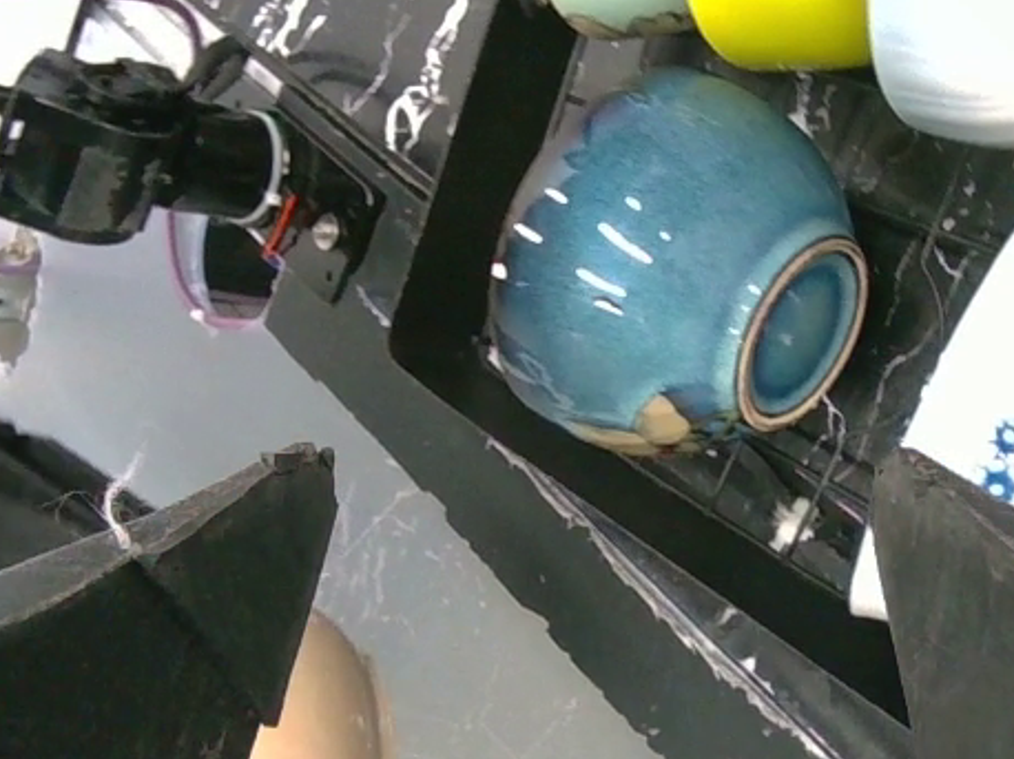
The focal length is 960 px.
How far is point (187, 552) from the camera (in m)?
0.101
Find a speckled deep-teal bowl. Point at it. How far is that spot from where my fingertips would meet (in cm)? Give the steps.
Where the fingertips would meet: pixel (595, 466), depth ~ 14.9 cm
Speckled deep-teal bowl: pixel (680, 264), depth ~ 25.0 cm
Forward = object depth - fingertip depth = 25.0 - 14.9 = 10.1 cm
Right of the fingertips ~ 1.7 cm
Down from the fingertips ~ -4.1 cm
Total distance = sqrt(forward**2 + right**2 + down**2) = sqrt(10.1**2 + 1.7**2 + (-4.1)**2) = 11.0 cm
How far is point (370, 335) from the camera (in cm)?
50.6
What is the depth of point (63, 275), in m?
0.735
